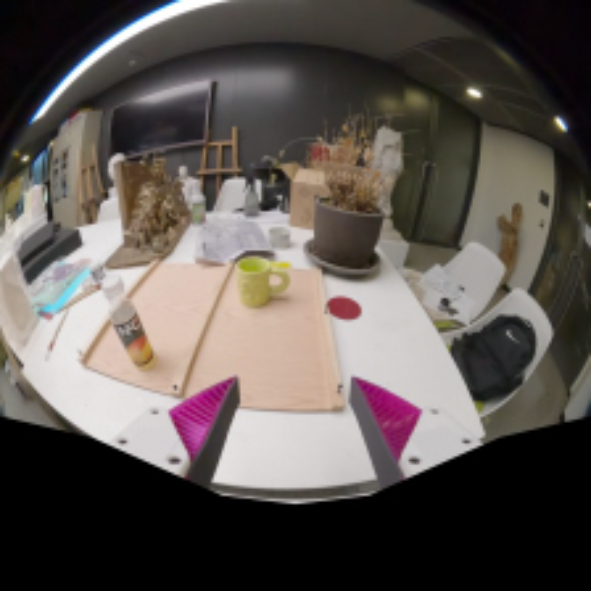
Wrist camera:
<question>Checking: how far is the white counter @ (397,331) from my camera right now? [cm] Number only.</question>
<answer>52.7</answer>
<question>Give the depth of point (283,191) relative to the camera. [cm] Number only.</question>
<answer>208.4</answer>
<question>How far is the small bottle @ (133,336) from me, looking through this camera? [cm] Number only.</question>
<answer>32.0</answer>
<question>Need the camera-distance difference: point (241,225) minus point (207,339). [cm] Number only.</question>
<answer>52.4</answer>
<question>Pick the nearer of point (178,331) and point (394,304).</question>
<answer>point (178,331)</answer>
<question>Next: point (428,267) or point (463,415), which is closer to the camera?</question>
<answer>point (463,415)</answer>
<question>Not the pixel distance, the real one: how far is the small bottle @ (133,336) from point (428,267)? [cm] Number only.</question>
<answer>314.4</answer>
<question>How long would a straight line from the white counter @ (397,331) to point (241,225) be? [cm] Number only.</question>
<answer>77.9</answer>
